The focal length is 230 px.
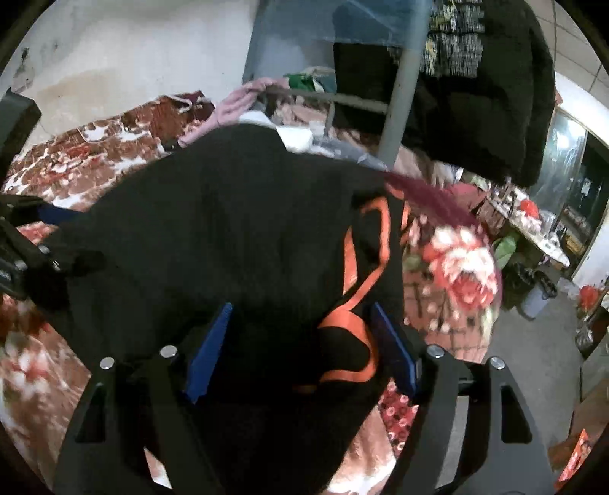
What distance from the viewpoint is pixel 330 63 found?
105.3 cm

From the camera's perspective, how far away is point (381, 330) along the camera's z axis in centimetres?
9.8

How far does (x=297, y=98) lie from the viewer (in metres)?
0.69

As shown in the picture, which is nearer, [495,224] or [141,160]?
[141,160]

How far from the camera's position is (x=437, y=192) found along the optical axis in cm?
31.5

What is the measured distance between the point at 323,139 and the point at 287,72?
0.76 meters

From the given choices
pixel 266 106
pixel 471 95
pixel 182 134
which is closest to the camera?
pixel 471 95

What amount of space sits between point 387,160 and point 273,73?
2.926 ft

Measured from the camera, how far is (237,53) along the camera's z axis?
808 mm

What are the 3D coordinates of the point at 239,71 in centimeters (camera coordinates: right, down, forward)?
(-32.4, -86.5, 87.8)

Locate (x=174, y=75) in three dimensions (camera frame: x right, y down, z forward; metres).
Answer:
(-0.585, -0.764, 0.708)

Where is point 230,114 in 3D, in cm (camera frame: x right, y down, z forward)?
(-26.5, -47.4, 71.0)

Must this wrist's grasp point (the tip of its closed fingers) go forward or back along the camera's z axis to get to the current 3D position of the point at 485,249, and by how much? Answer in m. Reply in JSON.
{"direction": "forward", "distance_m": 0.119}

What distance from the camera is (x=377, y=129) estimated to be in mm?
530

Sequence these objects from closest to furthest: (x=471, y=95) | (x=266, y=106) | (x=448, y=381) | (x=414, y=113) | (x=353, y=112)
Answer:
(x=448, y=381) → (x=471, y=95) → (x=414, y=113) → (x=353, y=112) → (x=266, y=106)

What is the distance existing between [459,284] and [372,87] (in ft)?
1.75

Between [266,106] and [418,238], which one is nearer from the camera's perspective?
[418,238]

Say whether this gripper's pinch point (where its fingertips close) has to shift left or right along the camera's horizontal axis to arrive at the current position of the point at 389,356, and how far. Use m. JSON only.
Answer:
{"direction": "right", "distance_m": 0.034}

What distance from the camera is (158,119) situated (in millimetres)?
717

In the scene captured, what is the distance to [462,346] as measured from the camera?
169mm

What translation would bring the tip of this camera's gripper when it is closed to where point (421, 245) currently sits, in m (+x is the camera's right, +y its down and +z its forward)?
(0.133, -0.038, 0.115)

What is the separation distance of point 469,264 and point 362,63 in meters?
0.58

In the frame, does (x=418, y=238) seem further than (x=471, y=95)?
No

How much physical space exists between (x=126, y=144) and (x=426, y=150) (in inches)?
37.82

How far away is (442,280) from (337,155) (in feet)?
1.39

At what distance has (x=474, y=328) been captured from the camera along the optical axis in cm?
18.3

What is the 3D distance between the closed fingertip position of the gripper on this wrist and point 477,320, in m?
0.20
